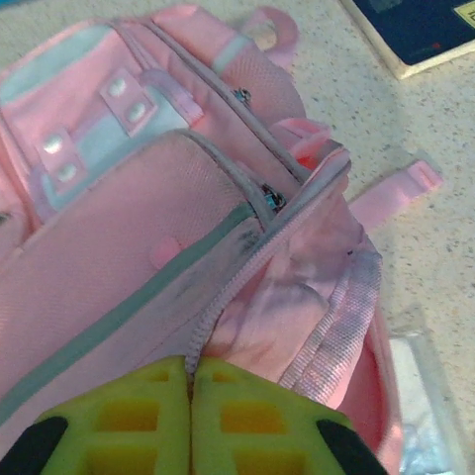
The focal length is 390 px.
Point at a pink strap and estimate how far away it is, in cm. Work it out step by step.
Pixel: (388, 197)
Edge pixels: (385, 178), (404, 207)
Apparent span = sqrt((404 - 385)^2 + (207 - 178)^2) = 35 px
Physical span ≈ 2.8 cm
Distance from the camera = focal length * physical span / apparent span = 390 * 2.8 / 35 = 31.2 cm
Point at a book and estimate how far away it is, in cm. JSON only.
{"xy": [417, 35], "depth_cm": 34.6}
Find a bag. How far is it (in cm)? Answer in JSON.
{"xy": [124, 203], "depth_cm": 22.5}
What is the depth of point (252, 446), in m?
0.06
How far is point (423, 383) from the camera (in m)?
0.27
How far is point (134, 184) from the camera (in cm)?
22.6
